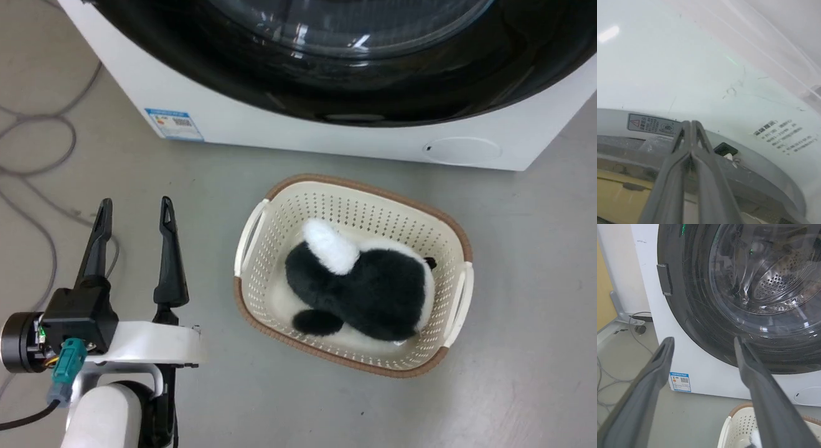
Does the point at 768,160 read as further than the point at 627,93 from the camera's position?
Yes

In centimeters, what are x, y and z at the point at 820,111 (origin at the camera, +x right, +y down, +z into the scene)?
(7.8, 0.0, 13.4)

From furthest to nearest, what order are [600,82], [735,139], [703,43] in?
[735,139] > [600,82] > [703,43]

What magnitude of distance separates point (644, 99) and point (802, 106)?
0.11 meters

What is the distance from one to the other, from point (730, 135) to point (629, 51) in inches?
3.94

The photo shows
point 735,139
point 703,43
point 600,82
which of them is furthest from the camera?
point 735,139

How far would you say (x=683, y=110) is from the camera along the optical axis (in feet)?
0.45

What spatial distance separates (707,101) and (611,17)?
0.262 ft

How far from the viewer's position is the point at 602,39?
0.10 m

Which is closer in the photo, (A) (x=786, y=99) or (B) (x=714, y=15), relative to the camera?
(B) (x=714, y=15)

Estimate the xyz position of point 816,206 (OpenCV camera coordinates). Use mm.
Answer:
(132, 117, 228)

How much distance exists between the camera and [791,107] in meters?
0.13

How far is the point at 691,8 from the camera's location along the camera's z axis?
9.6cm

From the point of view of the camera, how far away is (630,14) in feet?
0.31

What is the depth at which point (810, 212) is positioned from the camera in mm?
240

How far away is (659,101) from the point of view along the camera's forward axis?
13.4 centimetres

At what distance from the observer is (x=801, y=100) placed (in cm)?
12.5

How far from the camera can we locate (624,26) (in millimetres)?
99

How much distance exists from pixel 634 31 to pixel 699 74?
47 mm

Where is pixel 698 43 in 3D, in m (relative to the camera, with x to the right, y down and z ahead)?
(-0.006, -0.040, 0.104)

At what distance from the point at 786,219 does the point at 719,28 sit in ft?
0.45

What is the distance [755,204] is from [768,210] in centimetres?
1.3

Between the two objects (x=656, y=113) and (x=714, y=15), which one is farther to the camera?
(x=656, y=113)
